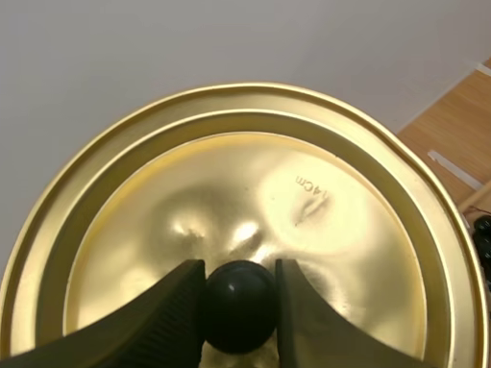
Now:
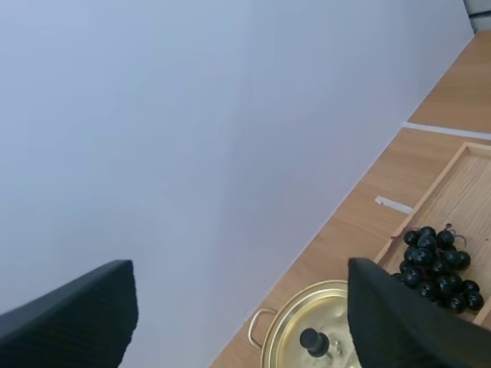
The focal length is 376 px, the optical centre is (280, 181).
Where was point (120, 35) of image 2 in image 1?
out of view
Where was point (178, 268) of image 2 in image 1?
hidden
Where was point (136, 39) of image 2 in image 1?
out of view
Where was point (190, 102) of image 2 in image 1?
[321, 16]
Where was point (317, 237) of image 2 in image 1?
hidden
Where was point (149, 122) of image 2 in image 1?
[262, 34]
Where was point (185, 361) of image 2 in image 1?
hidden
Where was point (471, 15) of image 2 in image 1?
out of view
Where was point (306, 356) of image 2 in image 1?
hidden
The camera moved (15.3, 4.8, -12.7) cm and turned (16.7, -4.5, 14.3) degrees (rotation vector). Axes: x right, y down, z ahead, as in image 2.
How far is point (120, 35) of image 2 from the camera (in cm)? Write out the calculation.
In image 1: out of view, so can't triangulate
Depth ≈ 41.4 cm
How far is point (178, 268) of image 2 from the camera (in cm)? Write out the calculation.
In image 1: hidden, so can't triangulate
Depth ≈ 53.2 cm
